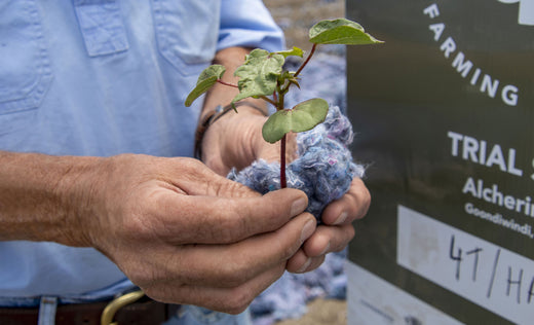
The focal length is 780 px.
Has the seedling plant located at (x=283, y=80) got more than 1000 millimetres of space between it and the camera?
no

What distance is the green leaf located at (x=340, y=33) from the camera at? Tell me briefly.
The depth is 602 millimetres.

How far away does the blue cotton wool clump located at (x=311, y=165) sit from the point where this was shot? Tell me briefly.
Estimated at 706 millimetres.

what is distance of pixel (x=39, y=81) to the camera
Tell me briefly.
About 818 millimetres.

Check whether the distance from the camera to pixel (x=483, y=278) is below 2000 millimetres.
yes

I'd like the distance from the camera to pixel (x=143, y=10). Tell me briefly.
It's about 874 millimetres away.

In the actual world, the green leaf located at (x=340, y=33) is how far from pixel (x=96, y=268)? Tell me briefly.
My estimate is 449 millimetres.

What is the depth value of pixel (x=96, y=268)? Tell me briefly.
898 millimetres, roughly.

